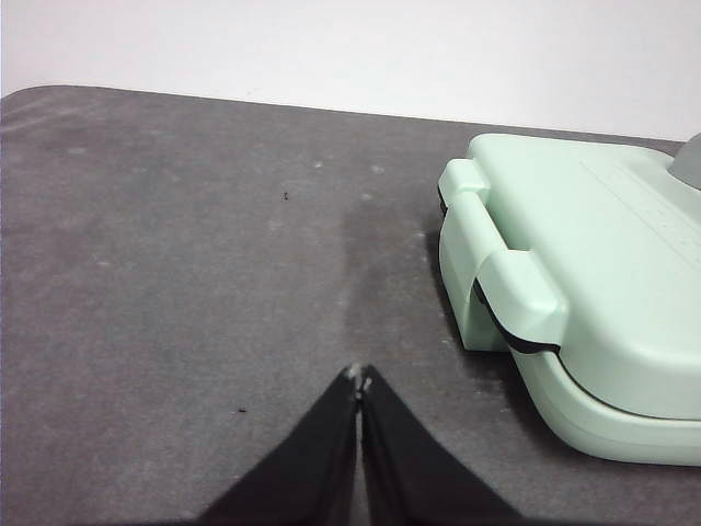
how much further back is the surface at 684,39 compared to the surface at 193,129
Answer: Around 10.0 cm deeper.
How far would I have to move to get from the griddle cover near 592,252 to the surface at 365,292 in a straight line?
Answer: The distance is about 15.1 cm.
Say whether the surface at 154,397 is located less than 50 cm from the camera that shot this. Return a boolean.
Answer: true
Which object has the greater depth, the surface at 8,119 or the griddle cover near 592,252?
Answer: The surface at 8,119, I'd say.
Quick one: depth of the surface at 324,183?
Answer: 48.7 cm or so.
